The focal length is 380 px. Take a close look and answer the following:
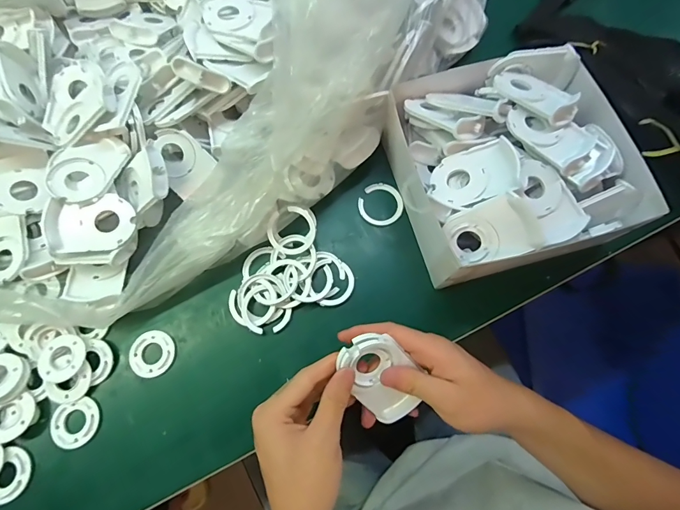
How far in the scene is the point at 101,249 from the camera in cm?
37.9

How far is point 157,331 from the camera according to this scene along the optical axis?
401 mm

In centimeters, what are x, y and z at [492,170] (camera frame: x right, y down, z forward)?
(14.0, -7.9, 35.1)

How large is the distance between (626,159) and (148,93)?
49.7cm

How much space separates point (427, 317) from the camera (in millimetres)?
409

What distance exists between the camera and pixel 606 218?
1.288ft

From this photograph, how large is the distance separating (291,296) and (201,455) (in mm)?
171

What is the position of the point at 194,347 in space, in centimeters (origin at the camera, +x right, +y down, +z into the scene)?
(-15.0, 9.4, 40.1)

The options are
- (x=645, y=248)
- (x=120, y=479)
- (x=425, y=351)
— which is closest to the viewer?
(x=425, y=351)

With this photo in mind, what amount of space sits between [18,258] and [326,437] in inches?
14.83

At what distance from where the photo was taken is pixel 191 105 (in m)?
0.397

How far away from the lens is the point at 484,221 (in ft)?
1.121

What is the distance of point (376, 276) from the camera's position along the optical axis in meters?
0.421

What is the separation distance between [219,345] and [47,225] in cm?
20.4

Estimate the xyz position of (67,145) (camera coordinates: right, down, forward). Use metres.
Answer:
(-0.283, -0.115, 0.388)

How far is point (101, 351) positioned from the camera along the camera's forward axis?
390 mm

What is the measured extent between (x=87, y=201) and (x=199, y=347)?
18.7 cm

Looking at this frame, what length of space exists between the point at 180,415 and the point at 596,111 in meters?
0.519

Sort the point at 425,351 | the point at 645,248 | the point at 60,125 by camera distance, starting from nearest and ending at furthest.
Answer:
the point at 425,351 < the point at 60,125 < the point at 645,248

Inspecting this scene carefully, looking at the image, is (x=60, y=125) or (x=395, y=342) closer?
(x=395, y=342)

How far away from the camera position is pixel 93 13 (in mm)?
485

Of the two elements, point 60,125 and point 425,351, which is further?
point 60,125

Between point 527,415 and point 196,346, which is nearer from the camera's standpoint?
point 527,415
